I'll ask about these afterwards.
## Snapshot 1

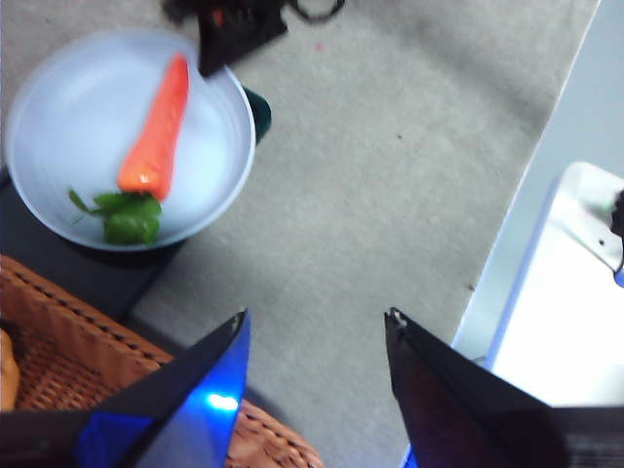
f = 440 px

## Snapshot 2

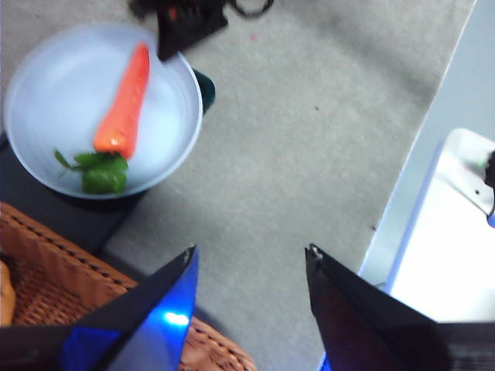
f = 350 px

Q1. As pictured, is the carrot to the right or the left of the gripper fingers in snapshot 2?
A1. left

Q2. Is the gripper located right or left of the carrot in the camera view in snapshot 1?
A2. right

